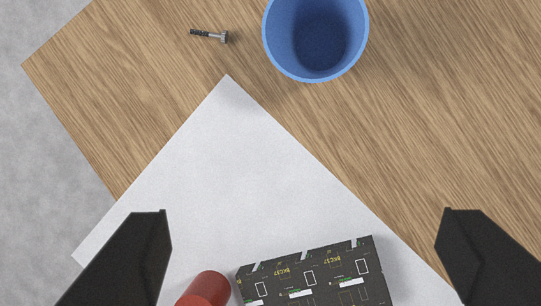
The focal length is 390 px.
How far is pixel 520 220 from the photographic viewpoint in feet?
1.339

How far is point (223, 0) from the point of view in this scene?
1.397ft

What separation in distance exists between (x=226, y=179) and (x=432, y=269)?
0.249 m

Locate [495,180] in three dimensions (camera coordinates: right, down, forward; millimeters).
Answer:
(232, 29, 407)

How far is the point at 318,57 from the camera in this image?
41.4 cm

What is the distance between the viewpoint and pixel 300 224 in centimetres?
44.8

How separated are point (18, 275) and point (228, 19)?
1668 millimetres

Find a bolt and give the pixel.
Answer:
[212, 34]

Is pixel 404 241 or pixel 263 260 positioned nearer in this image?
pixel 404 241

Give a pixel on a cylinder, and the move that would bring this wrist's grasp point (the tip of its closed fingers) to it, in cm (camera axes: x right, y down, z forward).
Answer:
[207,291], offset (-7.9, 12.8, 31.3)

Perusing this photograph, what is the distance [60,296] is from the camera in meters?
1.594

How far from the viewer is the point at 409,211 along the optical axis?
426 mm

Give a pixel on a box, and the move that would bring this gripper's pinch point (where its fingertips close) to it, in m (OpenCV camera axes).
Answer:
(318, 277), offset (0.042, 0.112, 0.309)

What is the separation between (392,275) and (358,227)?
0.066 m

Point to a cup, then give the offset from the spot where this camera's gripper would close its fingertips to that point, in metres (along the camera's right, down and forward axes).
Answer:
[314,37], offset (0.036, -0.143, 0.295)

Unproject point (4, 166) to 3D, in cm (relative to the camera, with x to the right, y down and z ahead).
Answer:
(-104.5, 5.4, 154.7)

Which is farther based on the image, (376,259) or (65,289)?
(65,289)

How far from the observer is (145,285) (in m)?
0.098

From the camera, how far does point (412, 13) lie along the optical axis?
1.300 ft

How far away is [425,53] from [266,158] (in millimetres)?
198

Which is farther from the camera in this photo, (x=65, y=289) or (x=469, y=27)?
(x=65, y=289)
